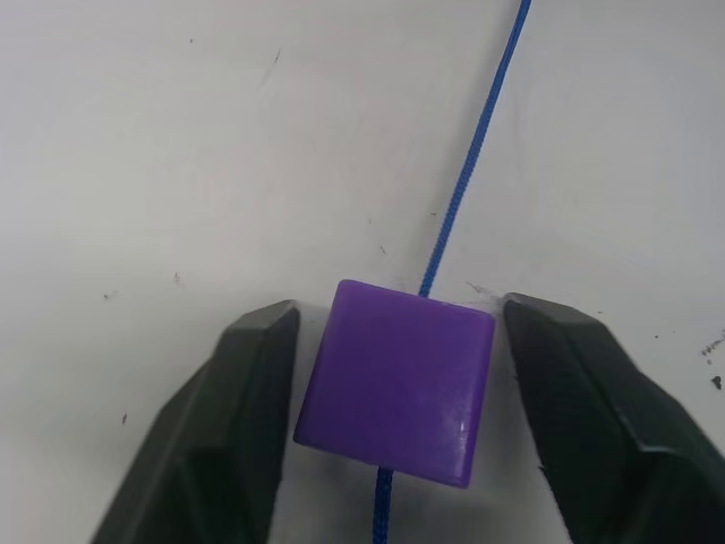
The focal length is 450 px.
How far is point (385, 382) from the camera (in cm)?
8.0
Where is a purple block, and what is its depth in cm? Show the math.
Position in the image: (393, 399)
Endpoints: (380, 464), (421, 298)
Apparent size = sqrt((421 - 380)^2 + (464 - 298)^2) = 171 px
Real size: about 3.0 cm
Depth = focal length * real size / apparent size = 450 * 3.0 / 171 = 7.9 cm
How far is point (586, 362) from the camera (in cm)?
6.7
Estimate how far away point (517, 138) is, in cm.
11.9
